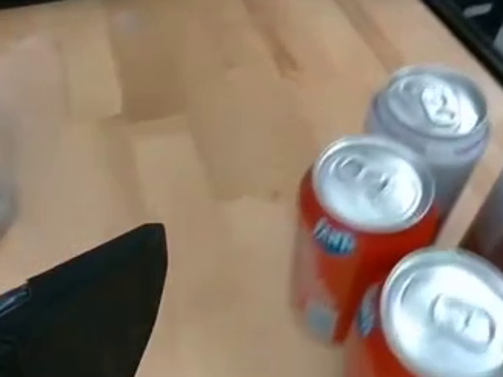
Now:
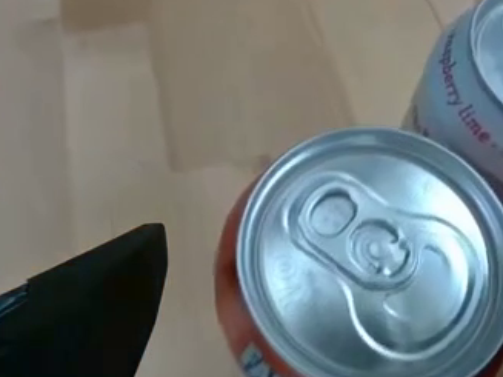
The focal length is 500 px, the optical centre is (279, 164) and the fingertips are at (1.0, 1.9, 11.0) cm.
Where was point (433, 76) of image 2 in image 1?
[370, 115]
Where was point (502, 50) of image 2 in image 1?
[400, 100]
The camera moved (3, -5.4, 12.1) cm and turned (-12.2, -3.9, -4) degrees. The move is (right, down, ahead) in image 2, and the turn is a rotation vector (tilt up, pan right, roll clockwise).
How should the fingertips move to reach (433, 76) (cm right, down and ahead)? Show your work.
In image 1: (370, 115)
Lens distortion: small
With the camera's turn undone = (370, 115) rotated by (12.2, 3.9, 4) degrees = (418, 10)
Shift in y = 10 − 76 = -66 px
Pixels from centre = 10 − 164 = -154 px
Depth = (focal length × move down − pixels from centre × move ahead) ÷ shift = (500 × (-5.4) − (-154) × 12.1) ÷ (-66) = (-2700 − (-1863.4)) ÷ (-66) = -836.6 ÷ (-66) = 12.7 cm
Right of the camera = (x − centre x) × depth ÷ focal length = (433 − 279) × 12.7 ÷ 500 = 3.9 cm
Down from the camera = (y − centre y) × depth ÷ focal length = (76 − 164) × 12.7 ÷ 500 = -2.2 cm
From the fingertips = (right, down, depth) − fingertips = (3.9, -2.2, 12.7) − (1.0, 1.9, 11.0) = (2.9, -4.1, 1.7) cm
Between the fingers? no
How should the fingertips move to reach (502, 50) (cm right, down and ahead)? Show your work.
In image 1: (400, 100)
Lens distortion: small
With the camera's turn undone = (400, 100) rotated by (12.2, 3.9, 4) degrees = (452, -5)
Shift in y = -5 − 50 = -55 px
Pixels from centre = -5 − 164 = -169 px
Depth = (focal length × move down − pixels from centre × move ahead) ÷ shift = (500 × (-5.4) − (-169) × 12.1) ÷ (-55) = (-2700 − (-2044.9)) ÷ (-55) = -655.1 ÷ (-55) = 11.9 cm
Right of the camera = (x − centre x) × depth ÷ focal length = (502 − 279) × 11.9 ÷ 500 = 5.3 cm
Down from the camera = (y − centre y) × depth ÷ focal length = (50 − 164) × 11.9 ÷ 500 = -2.7 cm
From the fingertips = (right, down, depth) − fingertips = (5.3, -2.7, 11.9) − (1.0, 1.9, 11.0) = (4.3, -4.6, 0.9) cm
Between the fingers? no
